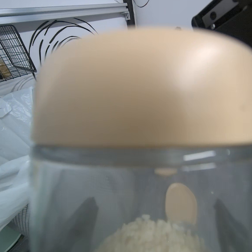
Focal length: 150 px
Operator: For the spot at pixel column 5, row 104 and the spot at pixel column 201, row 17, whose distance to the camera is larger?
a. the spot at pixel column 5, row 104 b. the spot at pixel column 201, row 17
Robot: a.
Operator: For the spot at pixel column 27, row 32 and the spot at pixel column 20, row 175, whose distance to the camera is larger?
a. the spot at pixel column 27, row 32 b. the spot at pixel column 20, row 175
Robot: a.
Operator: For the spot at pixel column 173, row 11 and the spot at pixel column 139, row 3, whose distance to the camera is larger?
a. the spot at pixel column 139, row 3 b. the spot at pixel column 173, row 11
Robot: a.
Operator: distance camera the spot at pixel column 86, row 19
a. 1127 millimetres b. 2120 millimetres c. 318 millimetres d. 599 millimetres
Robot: d.
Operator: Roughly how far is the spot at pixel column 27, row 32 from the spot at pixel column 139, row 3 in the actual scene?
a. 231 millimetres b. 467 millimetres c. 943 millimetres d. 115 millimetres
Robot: b.
